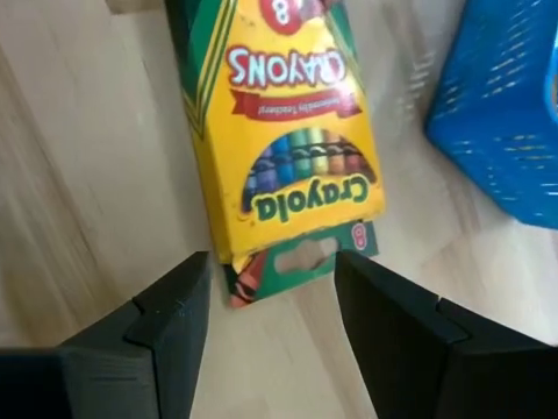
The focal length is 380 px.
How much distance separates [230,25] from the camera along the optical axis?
4.75 inches

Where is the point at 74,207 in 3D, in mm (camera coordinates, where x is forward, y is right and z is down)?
(98, -56, 0)

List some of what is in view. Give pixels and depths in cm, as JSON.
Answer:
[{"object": "yellow crayon box", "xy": [285, 139], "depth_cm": 13.0}]

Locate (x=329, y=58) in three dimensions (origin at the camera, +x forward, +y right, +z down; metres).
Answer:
(0.143, 0.019, -0.056)

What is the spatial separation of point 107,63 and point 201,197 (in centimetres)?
4.8

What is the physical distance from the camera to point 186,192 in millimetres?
117

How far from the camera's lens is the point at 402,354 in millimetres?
75

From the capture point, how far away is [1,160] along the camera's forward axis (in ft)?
0.297

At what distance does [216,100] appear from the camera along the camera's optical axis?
0.385 feet

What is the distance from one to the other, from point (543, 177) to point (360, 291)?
122 mm

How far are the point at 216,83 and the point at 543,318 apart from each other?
0.720ft

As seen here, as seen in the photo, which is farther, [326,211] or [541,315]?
[541,315]

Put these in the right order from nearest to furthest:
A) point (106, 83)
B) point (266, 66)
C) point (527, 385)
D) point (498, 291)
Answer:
1. point (527, 385)
2. point (106, 83)
3. point (266, 66)
4. point (498, 291)

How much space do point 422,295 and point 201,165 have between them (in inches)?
2.90

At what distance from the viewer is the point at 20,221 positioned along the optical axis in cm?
9.1

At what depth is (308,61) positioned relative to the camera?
137 mm

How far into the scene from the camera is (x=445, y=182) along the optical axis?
185 mm

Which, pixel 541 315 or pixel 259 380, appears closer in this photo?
pixel 259 380
